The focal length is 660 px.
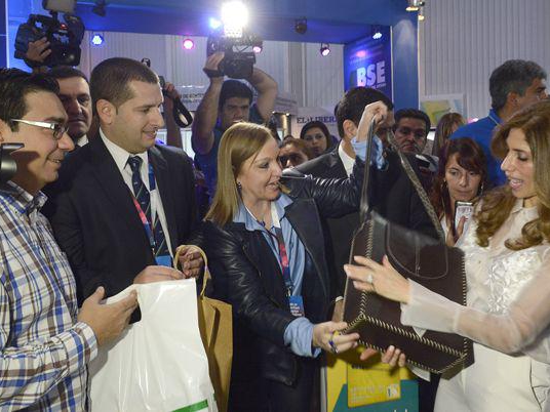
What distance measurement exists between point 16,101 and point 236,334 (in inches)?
51.4

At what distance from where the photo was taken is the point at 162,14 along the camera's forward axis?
7.28 m

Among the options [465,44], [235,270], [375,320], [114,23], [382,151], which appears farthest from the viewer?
[465,44]

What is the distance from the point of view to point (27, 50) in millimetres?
4193

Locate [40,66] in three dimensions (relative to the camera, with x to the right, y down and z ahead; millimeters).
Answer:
(-1505, -900, 4273)

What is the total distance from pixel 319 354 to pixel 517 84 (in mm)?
2279

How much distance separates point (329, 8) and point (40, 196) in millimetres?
6465

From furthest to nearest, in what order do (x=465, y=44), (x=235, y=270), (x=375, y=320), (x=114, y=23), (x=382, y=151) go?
(x=465, y=44), (x=114, y=23), (x=382, y=151), (x=235, y=270), (x=375, y=320)

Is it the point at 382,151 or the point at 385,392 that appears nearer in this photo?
the point at 385,392

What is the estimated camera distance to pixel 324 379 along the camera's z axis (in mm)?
2567

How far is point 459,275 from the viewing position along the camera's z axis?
2.09m

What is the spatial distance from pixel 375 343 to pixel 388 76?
6.55 metres

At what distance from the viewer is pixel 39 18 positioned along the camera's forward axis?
14.5 feet

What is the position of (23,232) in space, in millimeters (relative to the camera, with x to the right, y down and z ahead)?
(-662, 69, 1752)

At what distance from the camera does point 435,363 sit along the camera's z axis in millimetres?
2084

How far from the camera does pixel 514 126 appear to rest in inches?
83.4

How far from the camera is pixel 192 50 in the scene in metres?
17.7

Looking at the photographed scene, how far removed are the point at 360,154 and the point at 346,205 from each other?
269mm

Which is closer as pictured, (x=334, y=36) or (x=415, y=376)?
(x=415, y=376)

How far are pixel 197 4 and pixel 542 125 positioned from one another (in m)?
5.81

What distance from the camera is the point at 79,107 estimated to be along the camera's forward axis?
346 centimetres

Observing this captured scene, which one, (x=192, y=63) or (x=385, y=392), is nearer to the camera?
(x=385, y=392)

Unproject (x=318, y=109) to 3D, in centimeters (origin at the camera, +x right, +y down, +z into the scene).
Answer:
(85, -188, 1274)
